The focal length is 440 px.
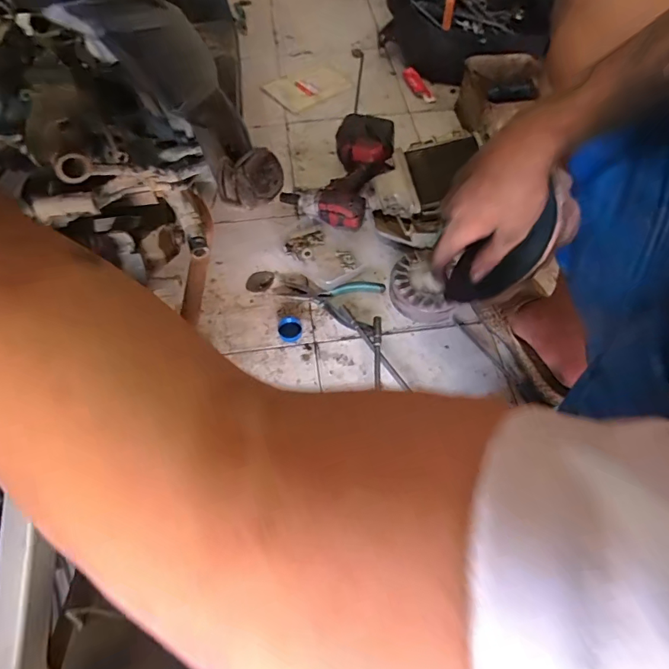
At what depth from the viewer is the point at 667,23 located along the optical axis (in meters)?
0.327

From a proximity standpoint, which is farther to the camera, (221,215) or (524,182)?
(221,215)

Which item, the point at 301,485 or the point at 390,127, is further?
the point at 390,127

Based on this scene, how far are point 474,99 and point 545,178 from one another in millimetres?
826

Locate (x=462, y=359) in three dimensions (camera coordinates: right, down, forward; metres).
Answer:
(0.208, 0.041, 0.722)

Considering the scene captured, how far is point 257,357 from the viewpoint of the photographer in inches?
28.77

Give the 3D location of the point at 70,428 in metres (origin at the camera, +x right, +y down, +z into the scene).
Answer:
(-0.058, 0.021, 0.098)

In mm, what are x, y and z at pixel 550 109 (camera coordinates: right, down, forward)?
(172, -178, 347)

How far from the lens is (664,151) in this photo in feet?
1.308

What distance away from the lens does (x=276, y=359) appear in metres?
0.728

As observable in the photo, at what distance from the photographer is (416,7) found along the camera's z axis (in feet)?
3.813

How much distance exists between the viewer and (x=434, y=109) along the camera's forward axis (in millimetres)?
1100

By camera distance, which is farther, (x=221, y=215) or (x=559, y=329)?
(x=221, y=215)

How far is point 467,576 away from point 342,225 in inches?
32.60

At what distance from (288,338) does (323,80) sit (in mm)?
805

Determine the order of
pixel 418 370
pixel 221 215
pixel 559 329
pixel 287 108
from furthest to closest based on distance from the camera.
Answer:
pixel 287 108
pixel 221 215
pixel 418 370
pixel 559 329

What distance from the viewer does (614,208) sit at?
43.8 cm

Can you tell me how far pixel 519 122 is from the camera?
0.358 metres

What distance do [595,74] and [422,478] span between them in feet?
1.277

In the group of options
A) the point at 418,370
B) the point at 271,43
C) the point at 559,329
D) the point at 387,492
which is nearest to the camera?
the point at 387,492

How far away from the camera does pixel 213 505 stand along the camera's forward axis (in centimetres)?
8.5

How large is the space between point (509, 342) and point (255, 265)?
46.9 centimetres

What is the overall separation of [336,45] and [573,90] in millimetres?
1164
